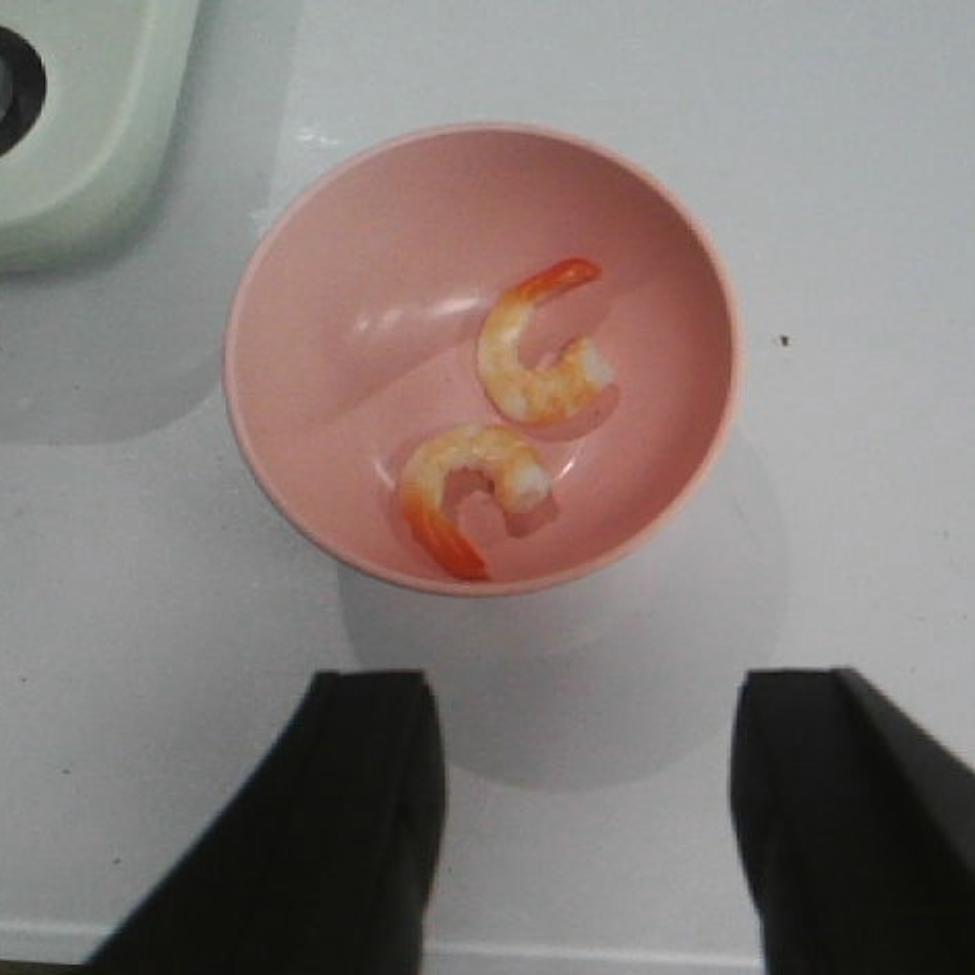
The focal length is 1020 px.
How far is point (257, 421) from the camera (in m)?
0.264
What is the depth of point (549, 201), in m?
0.303
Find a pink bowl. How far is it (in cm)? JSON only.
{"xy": [369, 288], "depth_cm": 30.6}
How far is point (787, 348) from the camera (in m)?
0.331
